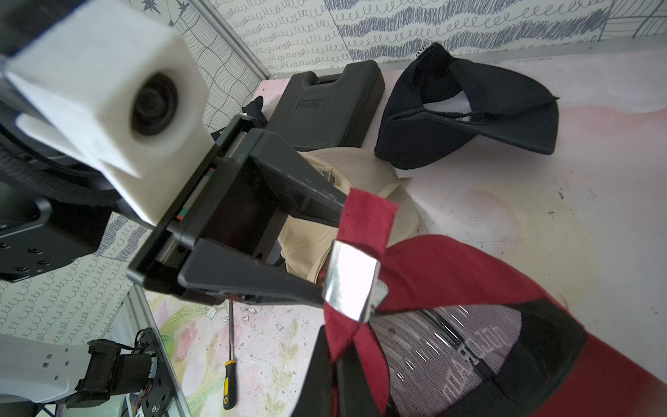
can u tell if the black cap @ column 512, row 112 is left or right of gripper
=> right
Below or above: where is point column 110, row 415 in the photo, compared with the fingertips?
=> below
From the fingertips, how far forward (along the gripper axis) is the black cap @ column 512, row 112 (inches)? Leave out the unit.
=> 9.7
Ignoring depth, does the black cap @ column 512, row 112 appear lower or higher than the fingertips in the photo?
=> higher
